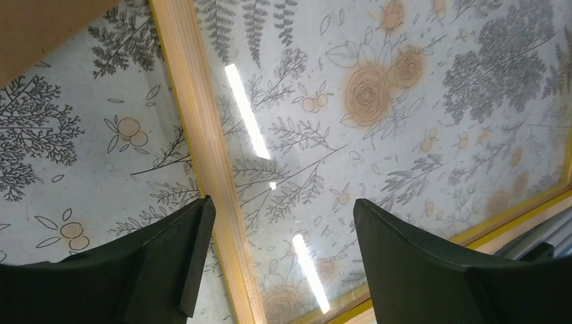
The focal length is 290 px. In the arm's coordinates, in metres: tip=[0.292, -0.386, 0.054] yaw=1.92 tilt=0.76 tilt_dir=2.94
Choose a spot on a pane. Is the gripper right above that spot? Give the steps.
Pane: at (394, 104)
Where the gripper would land: (255, 180)
Offset right in the picture ≈ 0.109 m
Offset up in the picture ≈ 0.045 m
Picture right, in the arm's axes = (cos(yaw), sin(yaw)) = (cos(1.92), sin(1.92)) = (-0.342, 0.940)
Picture up, in the arm's axes = (-sin(yaw), cos(yaw)) = (-0.940, -0.342)
Move = offset right × picture right + offset up × picture up = 0.109 × (-0.342, 0.940) + 0.045 × (-0.940, -0.342) = (-0.080, 0.087) m
Target = tip + move = (0.292, -0.386) + (-0.080, 0.087) = (0.212, -0.299) m
Length of the move = √((-0.080)² + 0.087²) = 0.118 m
Lined up (within 0.02 m)? 0.118 ≥ 0.02, so no
